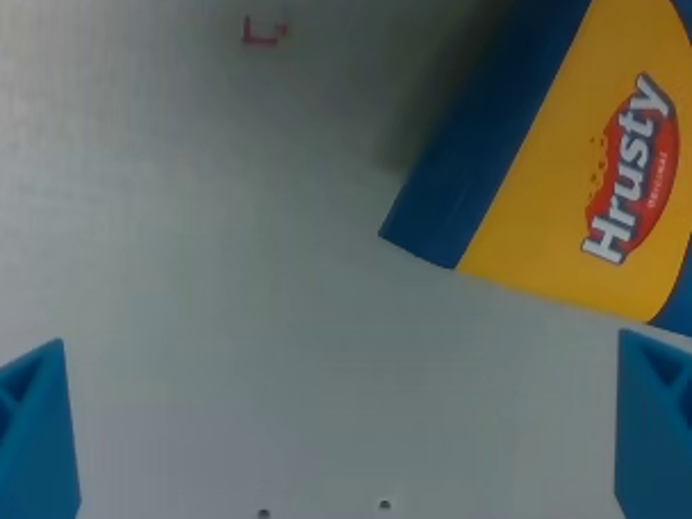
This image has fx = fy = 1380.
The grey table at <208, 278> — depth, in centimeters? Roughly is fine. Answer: 39
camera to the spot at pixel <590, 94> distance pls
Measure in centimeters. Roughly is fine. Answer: 34
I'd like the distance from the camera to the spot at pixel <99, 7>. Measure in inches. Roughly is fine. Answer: 14
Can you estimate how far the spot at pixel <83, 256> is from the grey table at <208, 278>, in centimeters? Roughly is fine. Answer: 4
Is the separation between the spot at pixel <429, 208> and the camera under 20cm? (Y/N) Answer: N.
